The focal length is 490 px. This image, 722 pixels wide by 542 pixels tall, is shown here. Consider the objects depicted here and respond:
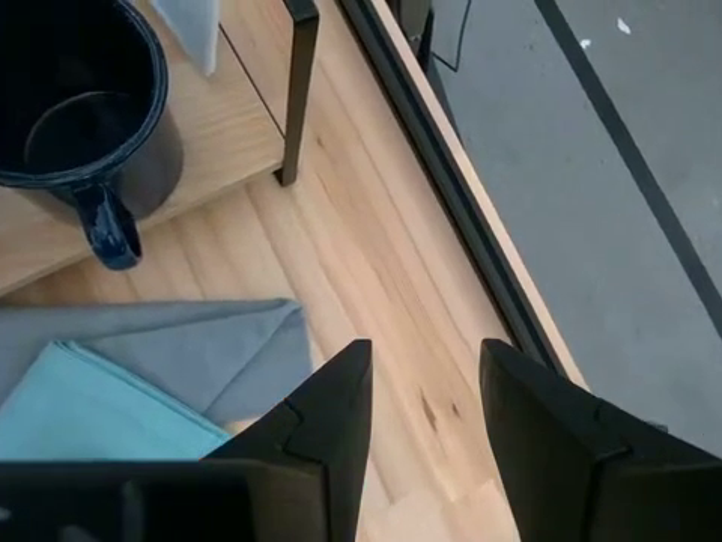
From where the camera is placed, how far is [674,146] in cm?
152.4

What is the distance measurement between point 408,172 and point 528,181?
3.656ft

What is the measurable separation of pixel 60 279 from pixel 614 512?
0.353 metres

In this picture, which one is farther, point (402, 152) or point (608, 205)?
point (608, 205)

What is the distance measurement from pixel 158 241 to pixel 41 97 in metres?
0.106

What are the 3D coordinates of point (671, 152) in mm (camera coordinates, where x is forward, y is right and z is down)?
(1516, 1003, -381)

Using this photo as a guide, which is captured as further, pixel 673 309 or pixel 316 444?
pixel 673 309

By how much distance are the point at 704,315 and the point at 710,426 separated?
1.086 feet

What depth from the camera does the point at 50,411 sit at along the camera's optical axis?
0.965 feet

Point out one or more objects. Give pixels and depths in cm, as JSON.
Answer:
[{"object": "handle", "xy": [110, 232], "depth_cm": 23.1}]

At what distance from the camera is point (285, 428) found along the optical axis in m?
0.067

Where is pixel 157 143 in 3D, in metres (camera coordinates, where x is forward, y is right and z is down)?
(0.238, -0.097, -0.061)

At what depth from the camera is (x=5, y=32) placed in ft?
0.781

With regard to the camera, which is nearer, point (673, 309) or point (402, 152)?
point (402, 152)

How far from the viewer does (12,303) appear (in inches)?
12.47

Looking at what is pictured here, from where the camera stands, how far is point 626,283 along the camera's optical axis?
140.0 cm

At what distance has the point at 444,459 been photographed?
0.349 metres

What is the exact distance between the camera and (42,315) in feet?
1.023
